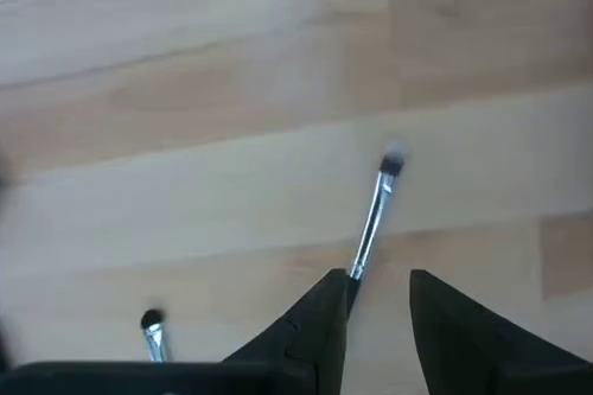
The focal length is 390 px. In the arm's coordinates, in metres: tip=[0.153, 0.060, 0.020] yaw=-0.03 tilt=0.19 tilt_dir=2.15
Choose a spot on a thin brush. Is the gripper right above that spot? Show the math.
Thin brush: pixel (374, 220)
Going straight down, the gripper lands at: (380, 240)
Gap right in the picture ≈ -0.002 m
Gap up in the picture ≈ 0.008 m
Picture right, in the arm's axes = (cos(yaw), sin(yaw)) = (cos(-0.03), sin(-0.03)) = (1.000, -0.030)
Picture up, in the arm's axes = (-sin(yaw), cos(yaw)) = (0.030, 1.000)
Move = gap right × picture right + gap up × picture up = -0.002 × (1.000, -0.030) + 0.008 × (0.030, 1.000) = (-0.002, 0.008) m
Target = tip + move = (0.153, 0.060) + (-0.002, 0.008) = (0.151, 0.068) m
Distance to move = √((-0.002)² + 0.008²) = 0.008 m
Lined up (within 0.02 m)? 0.008 < 0.02, so yes
